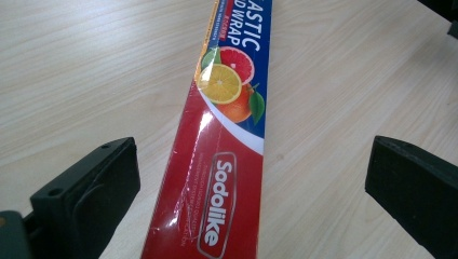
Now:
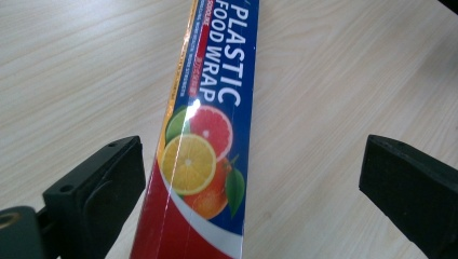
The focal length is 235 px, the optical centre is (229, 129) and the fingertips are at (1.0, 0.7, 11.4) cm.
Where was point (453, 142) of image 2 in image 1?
[444, 115]
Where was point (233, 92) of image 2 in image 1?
[254, 41]
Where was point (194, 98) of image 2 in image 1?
[223, 41]
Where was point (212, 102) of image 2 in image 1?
[238, 45]
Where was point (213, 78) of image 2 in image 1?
[238, 30]
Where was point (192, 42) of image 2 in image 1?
[221, 6]
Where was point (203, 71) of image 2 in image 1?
[230, 25]
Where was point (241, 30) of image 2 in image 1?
[259, 2]
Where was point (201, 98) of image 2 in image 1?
[229, 42]
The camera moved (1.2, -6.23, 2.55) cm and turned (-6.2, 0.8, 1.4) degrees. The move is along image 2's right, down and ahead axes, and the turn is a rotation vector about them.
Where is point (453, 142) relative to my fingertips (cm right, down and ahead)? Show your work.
In image 1: (444, 115)
Lens distortion: small
Corrected for the turn = (444, 115) rotated by (6.2, -0.8, -1.4) degrees = (440, 84)
Shift in y = 84 - 142 = -58 px
Pixels from centre = 84 - 129 = -45 px
Depth = (focal length * move down - pixels from centre * move ahead) / shift = (235 * (-6.23) - (-45) * 2.55) / (-58) = (-1464.05 - (-114.75)) / (-58) = -1349.3 / (-58) = 23.3 cm
Right of the camera ~ 22.4 cm
Down from the camera ~ 1.3 cm
Offset = (right, down, depth) - fingertips = (22.4, 1.3, 23.3) - (1.0, 0.7, 11.4) = (21.4, 0.6, 11.9) cm
Would closing now pinch that exact spot? no
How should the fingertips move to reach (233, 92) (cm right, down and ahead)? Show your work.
In image 1: (254, 41)
Lens distortion: small
Corrected for the turn = (254, 41) rotated by (6.2, -0.8, -1.4) degrees = (249, 10)
Shift in y = 10 - 92 = -82 px
Pixels from centre = 10 - 129 = -119 px
Depth = (focal length * move down - pixels from centre * move ahead) / shift = (235 * (-6.23) - (-119) * 2.55) / (-82) = (-1464.05 - (-303.45)) / (-82) = -1160.6 / (-82) = 14.2 cm
Right of the camera = (x - centre x) * depth / focal length = (233 - 229) * 14.2 / 235 = 0.2 cm
Down from the camera = (y - centre y) * depth / focal length = (92 - 129) * 14.2 / 235 = -2.2 cm
Offset = (right, down, depth) - fingertips = (0.2, -2.2, 14.2) - (1.0, 0.7, 11.4) = (-0.8, -2.9, 2.8) cm
Would closing now pinch that exact spot? no
